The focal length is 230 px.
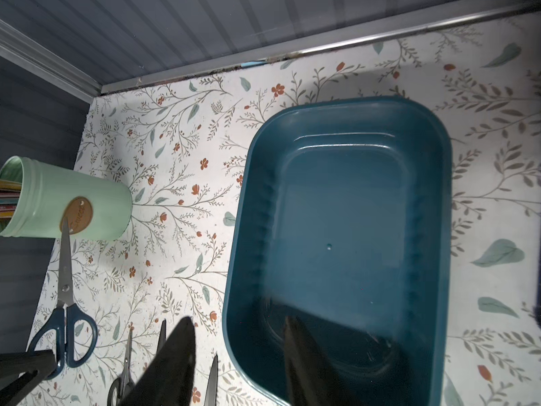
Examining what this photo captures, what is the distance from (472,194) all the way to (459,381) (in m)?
0.15

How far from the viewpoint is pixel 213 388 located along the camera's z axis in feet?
0.91

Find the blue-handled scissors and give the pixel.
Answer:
(63,280)

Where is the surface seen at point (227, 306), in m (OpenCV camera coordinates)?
(-0.042, 0.092, 0.217)

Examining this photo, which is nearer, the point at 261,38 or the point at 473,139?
the point at 473,139

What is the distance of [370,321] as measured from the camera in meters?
0.23

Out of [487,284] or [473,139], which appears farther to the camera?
[473,139]

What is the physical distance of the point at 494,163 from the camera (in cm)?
22.4

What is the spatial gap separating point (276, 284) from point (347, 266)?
0.262ft

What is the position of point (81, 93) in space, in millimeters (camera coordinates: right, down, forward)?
(-453, -245, 492)

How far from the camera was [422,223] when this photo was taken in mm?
211

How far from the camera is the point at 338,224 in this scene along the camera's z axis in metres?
0.26

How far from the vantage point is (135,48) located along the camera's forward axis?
39.4 cm

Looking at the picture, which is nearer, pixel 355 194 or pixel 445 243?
pixel 445 243

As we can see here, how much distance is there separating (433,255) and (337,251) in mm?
86

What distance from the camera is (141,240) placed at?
363mm

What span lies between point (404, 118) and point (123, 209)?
0.41 meters

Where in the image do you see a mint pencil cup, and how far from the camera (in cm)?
(67, 203), 29.5 cm

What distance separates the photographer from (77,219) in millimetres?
308
